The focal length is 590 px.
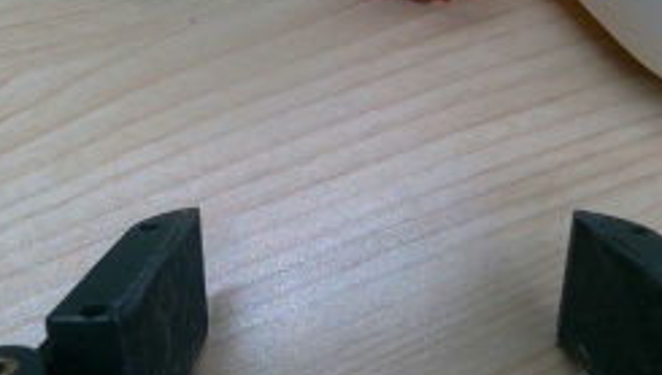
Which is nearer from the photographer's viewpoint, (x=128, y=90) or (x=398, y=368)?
(x=398, y=368)

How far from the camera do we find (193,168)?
0.123 meters

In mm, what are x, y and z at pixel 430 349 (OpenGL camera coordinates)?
(18, -29, -103)

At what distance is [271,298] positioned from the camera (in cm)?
10.8

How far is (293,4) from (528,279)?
0.089m

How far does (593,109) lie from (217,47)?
0.088m

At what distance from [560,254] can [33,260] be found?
0.333 feet

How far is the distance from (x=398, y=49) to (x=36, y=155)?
85 millimetres

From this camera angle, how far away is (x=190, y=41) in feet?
0.471

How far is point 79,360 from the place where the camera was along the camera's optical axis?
6.1cm

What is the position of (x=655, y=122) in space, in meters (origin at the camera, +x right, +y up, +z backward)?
(0.072, 0.014, -0.131)

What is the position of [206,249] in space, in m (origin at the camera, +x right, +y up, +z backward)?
(-0.024, -0.012, -0.113)

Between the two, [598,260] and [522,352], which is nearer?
[598,260]

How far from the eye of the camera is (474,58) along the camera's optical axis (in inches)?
5.57

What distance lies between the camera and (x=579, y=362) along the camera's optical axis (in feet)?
0.333

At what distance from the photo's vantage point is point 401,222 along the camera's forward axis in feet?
0.383

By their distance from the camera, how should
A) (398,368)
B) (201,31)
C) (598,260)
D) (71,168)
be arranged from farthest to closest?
1. (201,31)
2. (71,168)
3. (398,368)
4. (598,260)

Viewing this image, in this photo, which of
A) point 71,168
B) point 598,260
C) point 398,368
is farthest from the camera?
point 71,168

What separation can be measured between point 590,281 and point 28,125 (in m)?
0.117

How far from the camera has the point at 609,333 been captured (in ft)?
0.257

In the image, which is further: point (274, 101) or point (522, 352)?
point (274, 101)

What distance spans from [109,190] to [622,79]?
0.118 metres

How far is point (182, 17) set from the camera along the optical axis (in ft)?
0.486
